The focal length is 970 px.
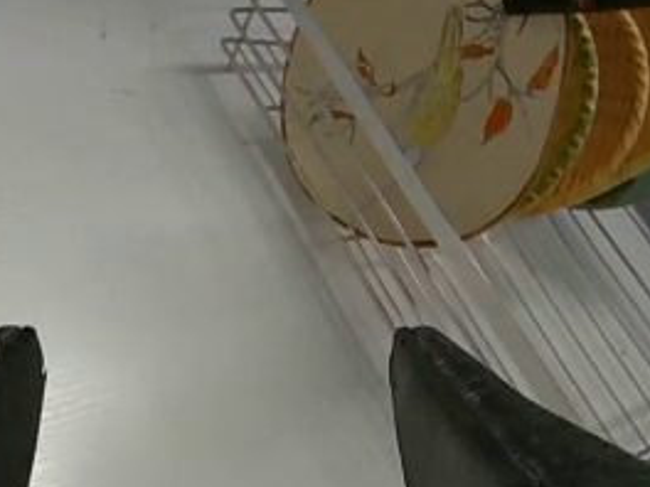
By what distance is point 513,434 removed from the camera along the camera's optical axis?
0.10 m

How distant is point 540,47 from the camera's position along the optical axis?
1.822 feet

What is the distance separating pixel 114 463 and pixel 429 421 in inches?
13.98

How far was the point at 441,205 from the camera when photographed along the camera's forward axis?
1.886 ft

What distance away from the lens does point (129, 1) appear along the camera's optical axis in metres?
0.67

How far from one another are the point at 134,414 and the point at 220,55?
312 millimetres

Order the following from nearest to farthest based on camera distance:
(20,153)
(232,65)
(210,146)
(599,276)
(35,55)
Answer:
(20,153) → (35,55) → (210,146) → (232,65) → (599,276)

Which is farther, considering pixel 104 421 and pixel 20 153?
pixel 20 153

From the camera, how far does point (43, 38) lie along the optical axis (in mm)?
600

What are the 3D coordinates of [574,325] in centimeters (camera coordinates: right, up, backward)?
(18.4, -6.1, -73.1)

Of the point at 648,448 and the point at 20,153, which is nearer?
the point at 20,153

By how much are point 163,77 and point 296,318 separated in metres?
0.19

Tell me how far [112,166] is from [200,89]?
11.6 cm

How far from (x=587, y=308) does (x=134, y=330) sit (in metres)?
0.39

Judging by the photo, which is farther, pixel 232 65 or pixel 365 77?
pixel 232 65

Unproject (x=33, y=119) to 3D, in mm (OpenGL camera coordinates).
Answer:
(-172, 73, -554)

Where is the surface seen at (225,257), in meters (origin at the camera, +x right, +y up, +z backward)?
(-0.060, -0.008, -0.573)

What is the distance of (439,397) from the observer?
118 mm

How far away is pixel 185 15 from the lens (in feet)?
2.29

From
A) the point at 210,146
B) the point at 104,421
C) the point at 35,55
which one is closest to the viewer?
the point at 104,421

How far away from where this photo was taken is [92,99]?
0.59 metres

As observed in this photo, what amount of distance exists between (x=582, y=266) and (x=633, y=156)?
4.78 inches

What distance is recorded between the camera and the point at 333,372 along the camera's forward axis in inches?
22.14
